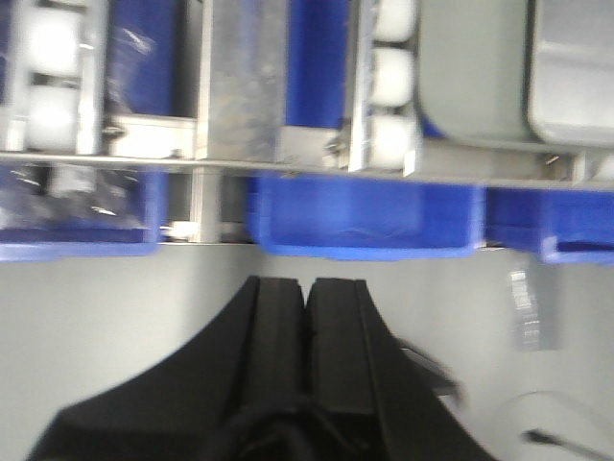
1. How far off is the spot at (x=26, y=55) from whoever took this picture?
22.6 cm
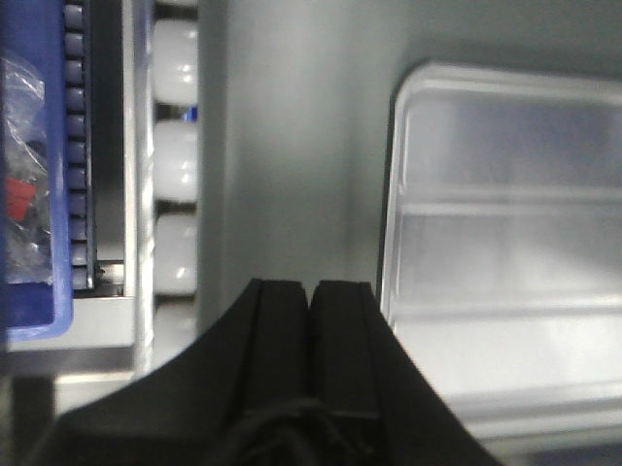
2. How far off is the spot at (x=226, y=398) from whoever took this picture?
6.9 cm
